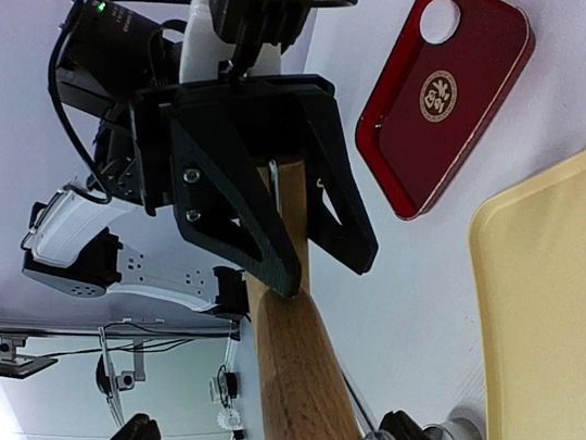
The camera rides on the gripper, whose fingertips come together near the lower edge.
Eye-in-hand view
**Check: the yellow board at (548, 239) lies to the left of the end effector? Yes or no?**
no

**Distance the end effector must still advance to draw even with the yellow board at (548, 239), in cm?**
14.3 centimetres in the pointing direction.

